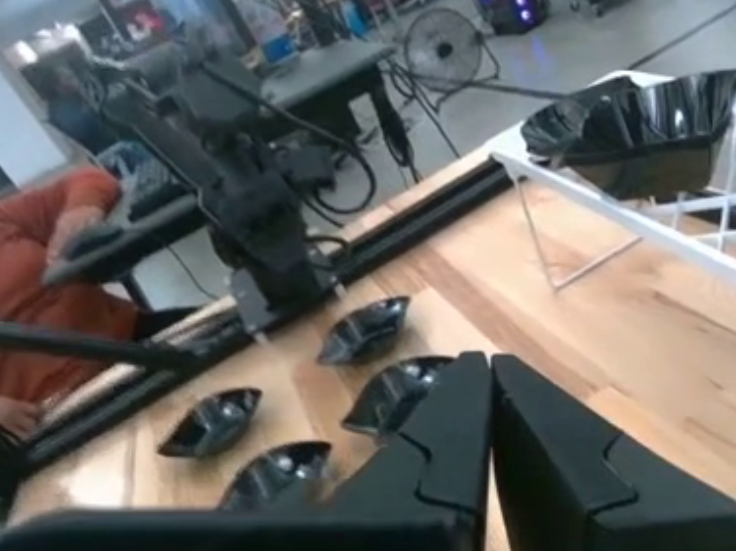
**the depth at the spot at (161, 138)?**
about 0.613 m

**the depth at the spot at (579, 314)?**
about 0.518 m

**the depth at the spot at (301, 285)?**
about 0.748 m

**the depth at the spot at (83, 220)?**
about 1.258 m

